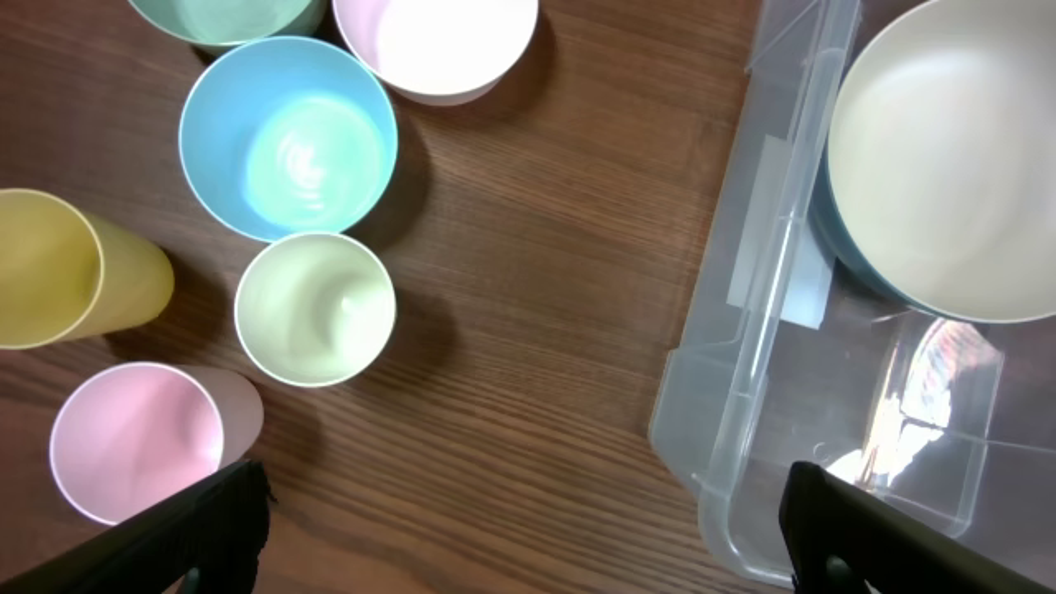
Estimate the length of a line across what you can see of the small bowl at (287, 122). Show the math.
Actual size ≈ 12.0 cm
Edge pixels: (180, 151), (395, 122)
Size in pixels = √((395 − 180)² + (151 − 122)²) = 217 px
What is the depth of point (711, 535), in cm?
23.0
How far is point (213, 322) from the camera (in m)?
0.336
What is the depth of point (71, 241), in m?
0.311
